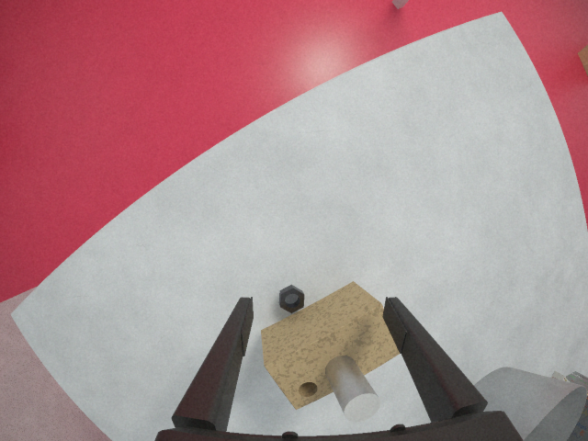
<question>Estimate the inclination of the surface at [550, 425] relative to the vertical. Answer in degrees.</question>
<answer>About 12 degrees.</answer>
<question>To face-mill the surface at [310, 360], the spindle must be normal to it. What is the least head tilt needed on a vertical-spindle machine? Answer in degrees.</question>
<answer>About 0 degrees.</answer>
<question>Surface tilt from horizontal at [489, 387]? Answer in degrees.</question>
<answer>About 77 degrees.</answer>
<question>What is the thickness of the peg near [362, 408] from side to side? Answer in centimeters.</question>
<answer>About 2.2 cm.</answer>
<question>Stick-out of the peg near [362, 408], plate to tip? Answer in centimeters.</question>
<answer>About 4.6 cm.</answer>
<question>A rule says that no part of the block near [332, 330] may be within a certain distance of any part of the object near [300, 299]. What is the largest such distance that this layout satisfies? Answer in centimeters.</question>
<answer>About 0.5 cm.</answer>
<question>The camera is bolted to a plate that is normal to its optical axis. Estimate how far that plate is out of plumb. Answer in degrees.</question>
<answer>About 81 degrees.</answer>
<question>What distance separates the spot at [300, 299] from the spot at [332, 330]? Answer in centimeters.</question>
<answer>About 4.9 cm.</answer>
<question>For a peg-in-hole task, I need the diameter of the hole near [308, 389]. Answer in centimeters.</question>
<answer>About 1.4 cm.</answer>
